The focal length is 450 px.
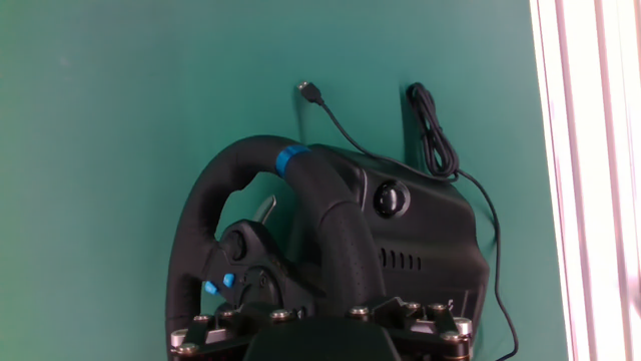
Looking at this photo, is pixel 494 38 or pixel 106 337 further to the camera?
pixel 106 337

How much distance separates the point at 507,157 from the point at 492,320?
0.19m

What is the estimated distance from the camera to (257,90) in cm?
49.5

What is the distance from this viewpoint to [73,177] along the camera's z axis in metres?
0.52

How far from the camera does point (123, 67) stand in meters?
0.50

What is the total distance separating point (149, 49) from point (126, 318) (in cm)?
31.1

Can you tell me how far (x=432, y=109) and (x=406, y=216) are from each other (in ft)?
0.44

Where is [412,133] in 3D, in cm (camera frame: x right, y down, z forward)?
(9.6, -5.8, 49.3)

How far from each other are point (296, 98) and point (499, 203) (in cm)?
25.1

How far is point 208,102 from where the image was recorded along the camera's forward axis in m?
0.50

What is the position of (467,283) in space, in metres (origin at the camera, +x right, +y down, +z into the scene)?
(0.133, 0.089, 0.422)

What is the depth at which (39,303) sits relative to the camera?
1.770 feet

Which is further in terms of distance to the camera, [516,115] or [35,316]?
[35,316]

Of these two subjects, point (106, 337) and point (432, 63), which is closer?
point (432, 63)

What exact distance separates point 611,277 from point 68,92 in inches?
25.31

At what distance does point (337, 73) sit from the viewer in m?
0.49

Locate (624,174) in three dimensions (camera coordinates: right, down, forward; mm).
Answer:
(328, -13, 496)

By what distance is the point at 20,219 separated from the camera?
527 millimetres

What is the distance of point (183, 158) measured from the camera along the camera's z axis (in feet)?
1.67

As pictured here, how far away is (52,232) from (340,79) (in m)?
0.38

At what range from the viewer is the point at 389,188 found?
1.222ft
